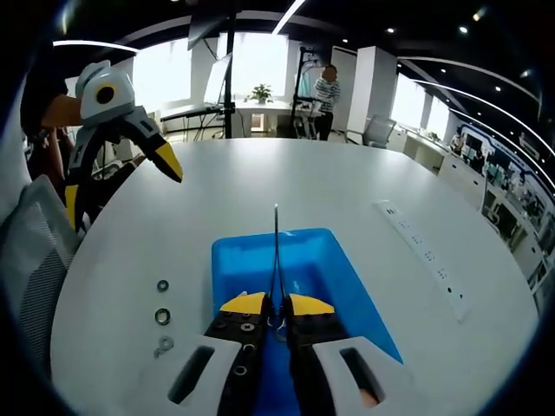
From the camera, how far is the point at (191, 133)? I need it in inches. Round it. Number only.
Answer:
136
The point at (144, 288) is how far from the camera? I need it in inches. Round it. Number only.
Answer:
6
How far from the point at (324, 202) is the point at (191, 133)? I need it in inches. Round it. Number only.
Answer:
161
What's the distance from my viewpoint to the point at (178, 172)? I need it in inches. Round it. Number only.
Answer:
7
